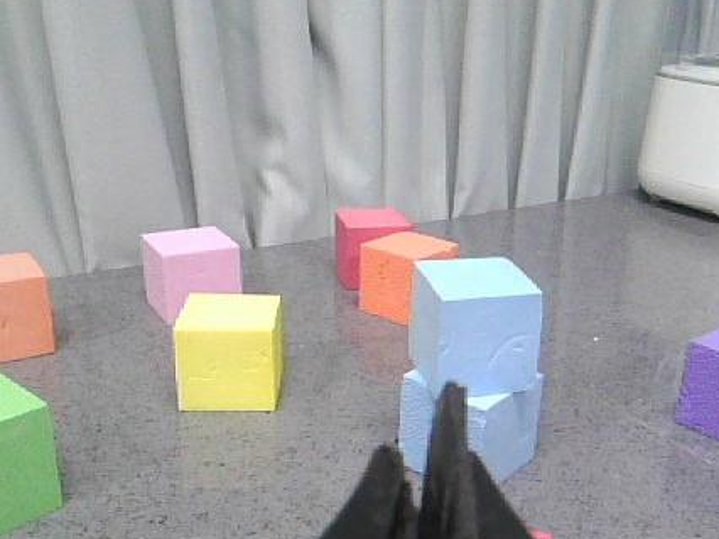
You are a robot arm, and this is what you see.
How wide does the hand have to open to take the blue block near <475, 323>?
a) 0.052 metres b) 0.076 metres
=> b
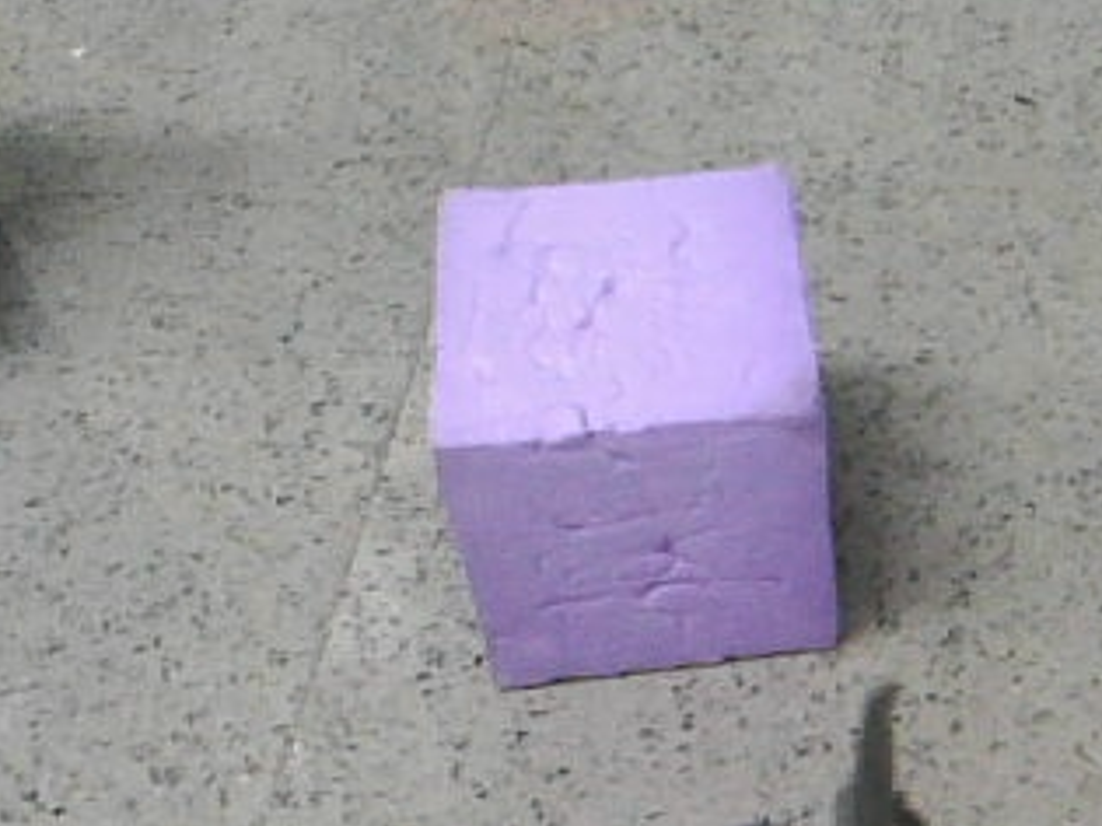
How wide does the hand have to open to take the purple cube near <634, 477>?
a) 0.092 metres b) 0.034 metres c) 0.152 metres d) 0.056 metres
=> d
